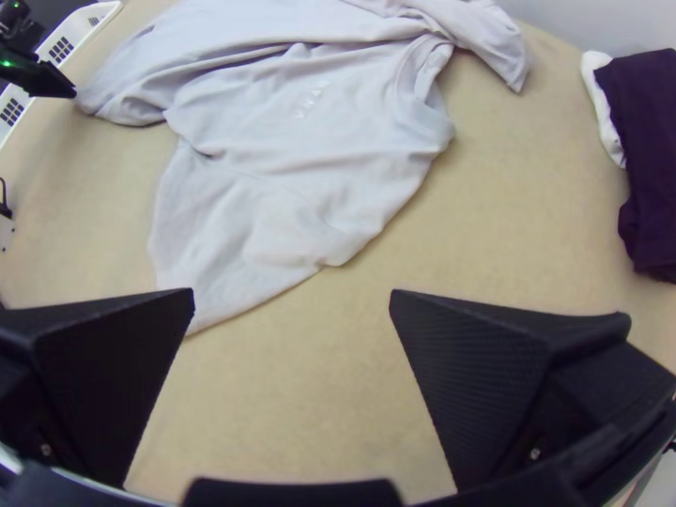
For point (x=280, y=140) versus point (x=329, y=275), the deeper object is point (x=280, y=140).
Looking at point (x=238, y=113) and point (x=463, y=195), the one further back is point (x=238, y=113).
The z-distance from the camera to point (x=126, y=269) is 279 mm.
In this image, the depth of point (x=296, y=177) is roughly 287 mm.
